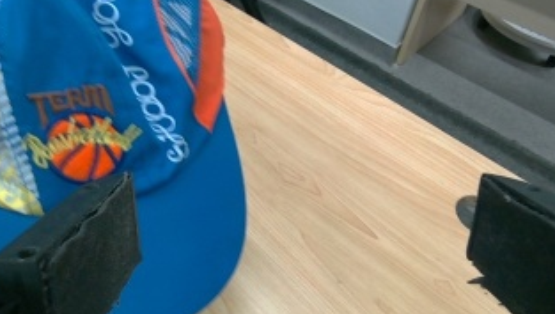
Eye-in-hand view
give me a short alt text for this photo Blue cap on a wood-grain table
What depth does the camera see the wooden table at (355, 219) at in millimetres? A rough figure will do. 394 mm
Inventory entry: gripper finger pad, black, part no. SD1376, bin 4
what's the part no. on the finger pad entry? The part number is SD1376.
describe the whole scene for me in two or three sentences A blue cap with orange trim and an embroidered basketball sits on the left of a light wood-grain table. Two dark gripper fingers show at the lower left and right edges. Past the table's edge there's a grey floor with part of some furniture at the top.
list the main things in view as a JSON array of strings ["blue cap", "wood-grain table", "black gripper fingers", "grey floor"]
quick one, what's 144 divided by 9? 144 divided by 9 is 16.
